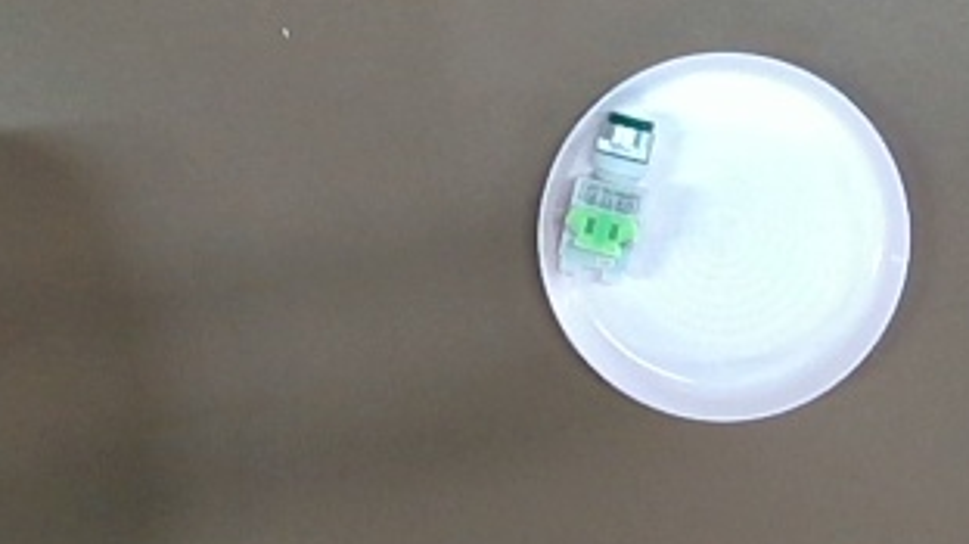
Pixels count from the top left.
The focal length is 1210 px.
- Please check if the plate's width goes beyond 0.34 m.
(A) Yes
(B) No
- B
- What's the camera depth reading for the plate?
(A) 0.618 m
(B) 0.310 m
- A
